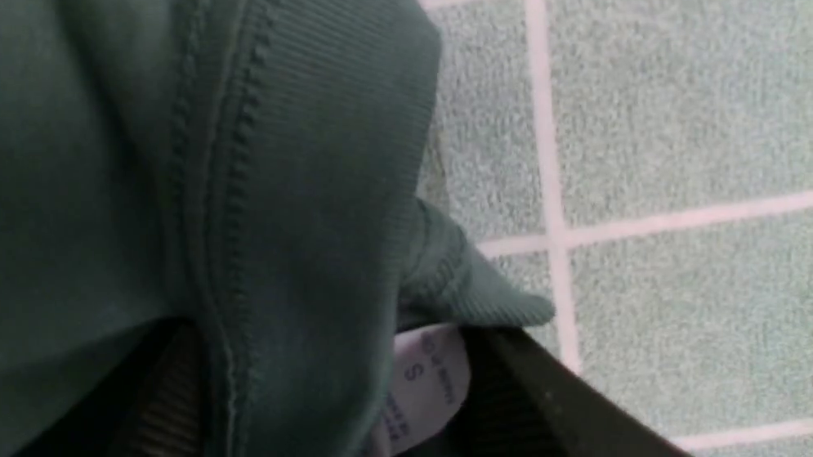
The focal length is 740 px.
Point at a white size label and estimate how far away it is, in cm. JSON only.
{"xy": [425, 375], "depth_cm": 11.6}
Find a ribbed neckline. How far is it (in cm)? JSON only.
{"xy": [331, 73], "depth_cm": 11.2}
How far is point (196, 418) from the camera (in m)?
0.114
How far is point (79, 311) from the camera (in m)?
0.131
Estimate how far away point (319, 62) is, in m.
0.111
